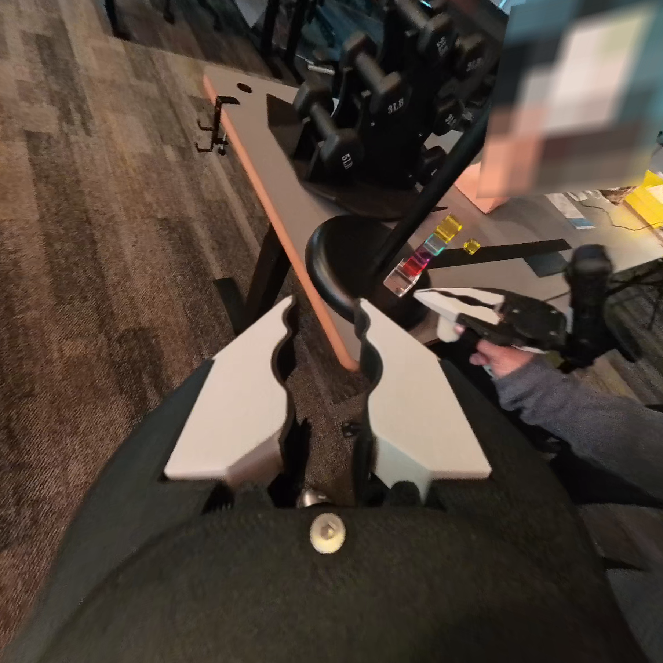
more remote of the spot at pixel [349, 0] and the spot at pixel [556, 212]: the spot at pixel [349, 0]
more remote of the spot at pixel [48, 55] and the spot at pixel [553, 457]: the spot at pixel [48, 55]
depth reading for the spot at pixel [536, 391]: 12.7 inches
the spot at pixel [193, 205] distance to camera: 53.4 inches
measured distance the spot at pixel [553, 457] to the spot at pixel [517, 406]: 19.6 inches
